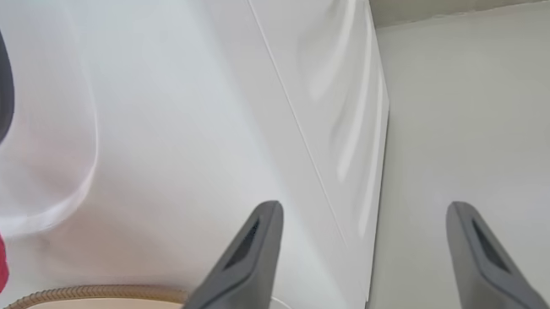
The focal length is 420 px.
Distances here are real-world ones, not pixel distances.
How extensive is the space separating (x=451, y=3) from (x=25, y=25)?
0.725 meters

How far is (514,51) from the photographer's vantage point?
614 mm

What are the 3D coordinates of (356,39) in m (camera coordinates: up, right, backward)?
(0.122, 0.086, -0.443)

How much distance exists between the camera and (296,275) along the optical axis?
305mm

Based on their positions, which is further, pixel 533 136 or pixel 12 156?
pixel 533 136

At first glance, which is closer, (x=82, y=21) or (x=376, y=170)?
(x=82, y=21)

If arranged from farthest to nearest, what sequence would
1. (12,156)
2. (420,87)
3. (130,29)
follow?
1. (420,87)
2. (12,156)
3. (130,29)

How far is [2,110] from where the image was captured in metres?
0.274

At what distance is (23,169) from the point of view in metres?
0.304

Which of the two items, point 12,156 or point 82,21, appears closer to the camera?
point 82,21

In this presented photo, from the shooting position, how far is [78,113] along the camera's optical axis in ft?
0.813

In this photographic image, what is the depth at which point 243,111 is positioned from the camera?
0.209m

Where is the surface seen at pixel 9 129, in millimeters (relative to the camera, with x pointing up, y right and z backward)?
(14, -160, -288)

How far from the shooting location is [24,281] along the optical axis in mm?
382

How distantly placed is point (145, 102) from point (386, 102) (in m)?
0.447

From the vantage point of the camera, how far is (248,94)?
0.690 ft

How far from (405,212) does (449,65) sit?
12.12 inches

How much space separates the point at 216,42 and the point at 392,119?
1.500 feet

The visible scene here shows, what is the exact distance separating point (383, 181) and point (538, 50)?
34.0 cm

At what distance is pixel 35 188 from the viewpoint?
0.308 metres

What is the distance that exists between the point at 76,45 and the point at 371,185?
12.68 inches

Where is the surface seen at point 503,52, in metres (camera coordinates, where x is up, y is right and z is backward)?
(0.164, 0.360, -0.624)

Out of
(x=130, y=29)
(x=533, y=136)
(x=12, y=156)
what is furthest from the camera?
(x=533, y=136)
